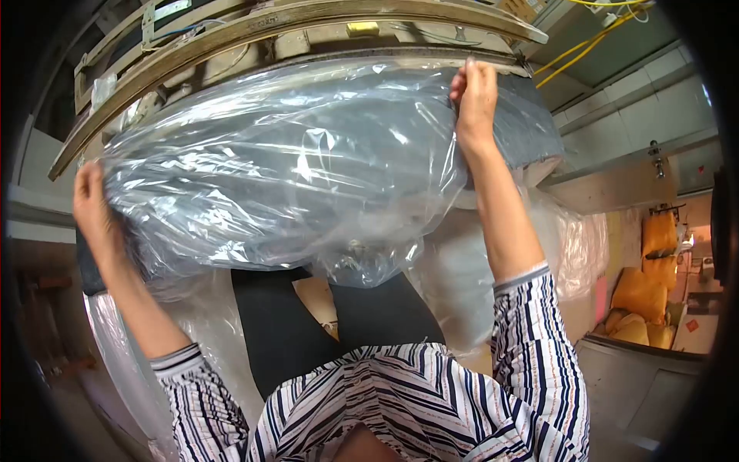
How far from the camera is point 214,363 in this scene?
591 millimetres

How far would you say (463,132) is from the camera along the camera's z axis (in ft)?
0.885

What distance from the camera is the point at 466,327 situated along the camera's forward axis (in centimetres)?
75.7

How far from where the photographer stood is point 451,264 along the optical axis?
85.3cm

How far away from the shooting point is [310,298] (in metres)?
0.931

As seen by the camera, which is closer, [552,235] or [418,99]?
[418,99]

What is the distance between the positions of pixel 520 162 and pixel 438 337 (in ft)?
1.286

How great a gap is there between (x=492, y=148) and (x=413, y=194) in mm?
122

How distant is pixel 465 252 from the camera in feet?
2.641

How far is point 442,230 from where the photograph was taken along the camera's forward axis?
0.901 metres

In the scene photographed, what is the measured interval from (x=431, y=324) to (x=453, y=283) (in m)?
0.412

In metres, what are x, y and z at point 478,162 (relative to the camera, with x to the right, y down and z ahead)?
(0.141, -0.082, 0.276)

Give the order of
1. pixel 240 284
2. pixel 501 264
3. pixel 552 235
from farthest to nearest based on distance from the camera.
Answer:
pixel 552 235, pixel 240 284, pixel 501 264

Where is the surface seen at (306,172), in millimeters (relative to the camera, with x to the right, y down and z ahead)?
(-75, -64, 274)

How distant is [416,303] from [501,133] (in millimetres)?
366

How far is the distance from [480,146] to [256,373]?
0.592 metres

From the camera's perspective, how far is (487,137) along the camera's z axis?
0.256m

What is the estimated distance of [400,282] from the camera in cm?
46.5

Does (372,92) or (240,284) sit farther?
(240,284)

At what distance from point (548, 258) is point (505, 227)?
0.763 metres

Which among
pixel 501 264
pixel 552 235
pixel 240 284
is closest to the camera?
pixel 501 264

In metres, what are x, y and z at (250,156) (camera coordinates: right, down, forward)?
(-0.146, -0.086, 0.257)
